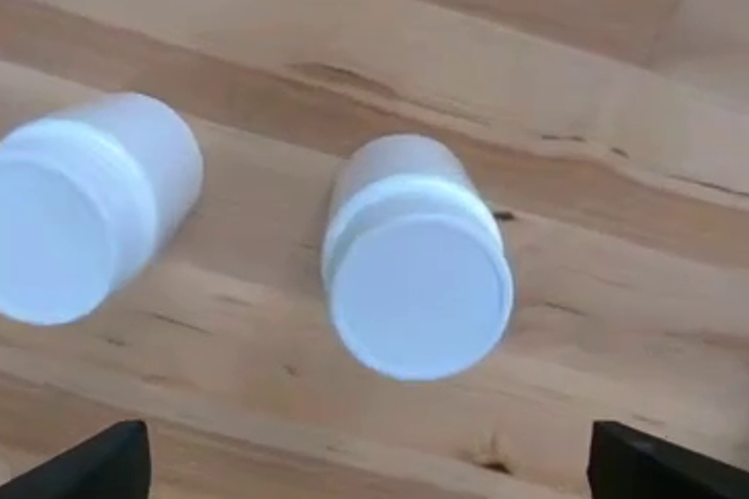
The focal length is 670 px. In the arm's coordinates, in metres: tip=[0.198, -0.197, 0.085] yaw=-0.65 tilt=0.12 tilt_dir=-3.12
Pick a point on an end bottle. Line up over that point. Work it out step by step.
End bottle: at (418, 281)
Spot straight below the gripper: (381, 366)
Offset right in the image ≈ 0.006 m
Offset up in the image ≈ 0.017 m
Image right, in the arm's axes = (cos(yaw), sin(yaw)) = (cos(-0.65), sin(-0.65)) = (0.796, -0.605)
Image up, in the arm's axes = (-sin(yaw), cos(yaw)) = (0.605, 0.796)
Move = offset right × image right + offset up × image up = 0.006 × (0.796, -0.605) + 0.017 × (0.605, 0.796) = (0.015, 0.010) m
New position = tip + move = (0.198, -0.197) + (0.015, 0.010) = (0.213, -0.187) m
Length of the move = √(0.015² + 0.010²) = 0.018 m
Lined up before the move (within 0.02 m)? 0.018 < 0.02, so yes
